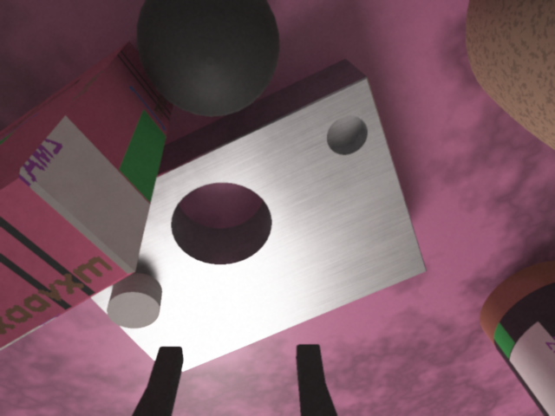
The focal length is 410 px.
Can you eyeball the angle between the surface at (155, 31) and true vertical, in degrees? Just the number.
43
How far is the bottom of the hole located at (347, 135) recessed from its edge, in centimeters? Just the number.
0.7
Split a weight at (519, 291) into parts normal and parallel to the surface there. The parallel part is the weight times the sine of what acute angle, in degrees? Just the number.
90
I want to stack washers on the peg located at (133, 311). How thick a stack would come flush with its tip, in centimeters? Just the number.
1.1
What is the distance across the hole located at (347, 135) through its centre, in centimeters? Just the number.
1.5
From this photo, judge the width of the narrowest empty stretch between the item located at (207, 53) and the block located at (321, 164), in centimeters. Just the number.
0.8
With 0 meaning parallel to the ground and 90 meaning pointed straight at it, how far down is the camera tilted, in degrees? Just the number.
57
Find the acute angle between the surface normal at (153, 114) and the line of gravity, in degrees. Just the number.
90
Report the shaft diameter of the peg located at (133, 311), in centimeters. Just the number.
2.0
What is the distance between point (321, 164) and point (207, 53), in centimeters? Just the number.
5.9
